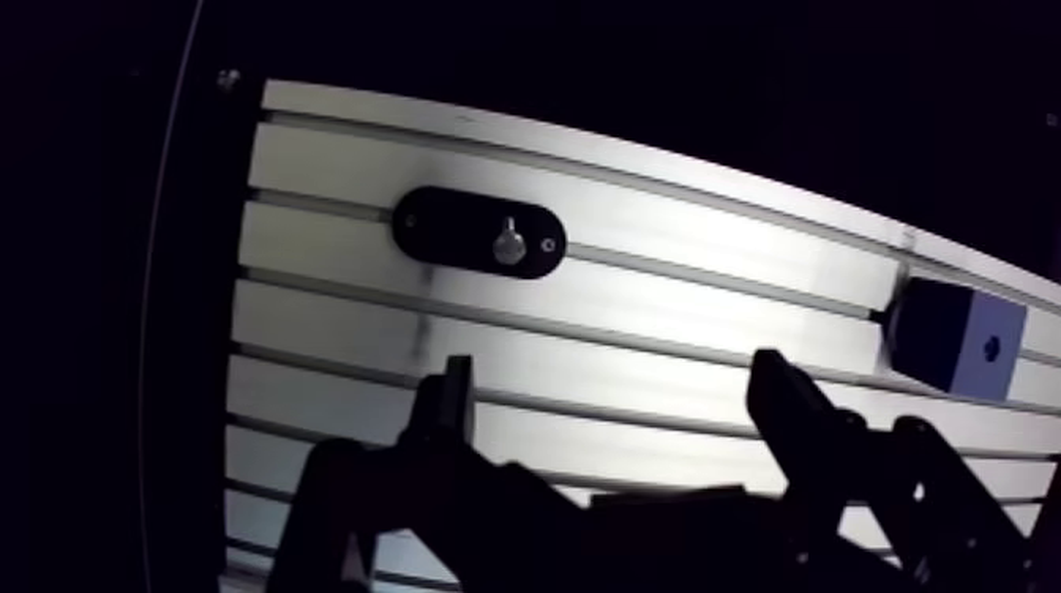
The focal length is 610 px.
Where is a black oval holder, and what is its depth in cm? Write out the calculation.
Pixel: (442, 226)
Edge pixels: (391, 217), (565, 248)
Size in the image = sqrt((565 - 391)^2 + (248 - 217)^2) = 177 px
Real size: about 10.5 cm
Depth = focal length * real size / size in the image = 610 * 10.5 / 177 = 36.2 cm
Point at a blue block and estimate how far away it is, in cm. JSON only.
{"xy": [941, 328], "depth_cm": 34.7}
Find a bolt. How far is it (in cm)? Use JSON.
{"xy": [509, 242], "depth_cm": 31.4}
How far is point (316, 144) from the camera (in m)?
0.351
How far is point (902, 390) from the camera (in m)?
0.410
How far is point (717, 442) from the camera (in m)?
0.397
